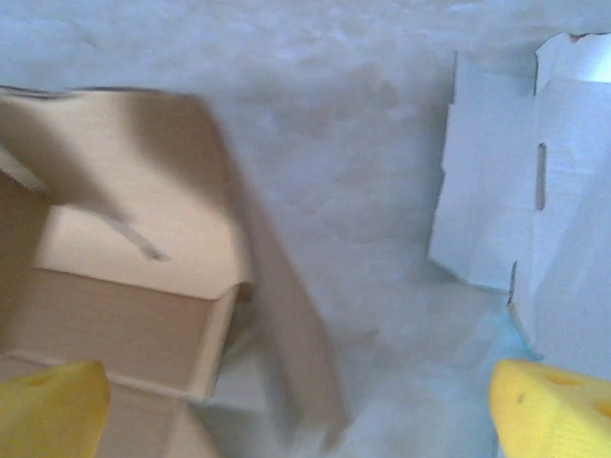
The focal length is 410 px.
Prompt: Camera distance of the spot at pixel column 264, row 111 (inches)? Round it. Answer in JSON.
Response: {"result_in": 10}

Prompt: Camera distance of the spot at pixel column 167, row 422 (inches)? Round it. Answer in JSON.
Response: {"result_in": 7}

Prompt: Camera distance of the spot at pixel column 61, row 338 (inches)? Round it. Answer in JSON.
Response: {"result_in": 8}

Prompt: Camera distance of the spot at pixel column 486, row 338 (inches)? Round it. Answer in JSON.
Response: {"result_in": 7}

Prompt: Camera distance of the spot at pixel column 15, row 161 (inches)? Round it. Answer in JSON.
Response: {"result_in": 4}

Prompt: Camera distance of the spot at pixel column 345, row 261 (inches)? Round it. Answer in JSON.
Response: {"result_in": 8}

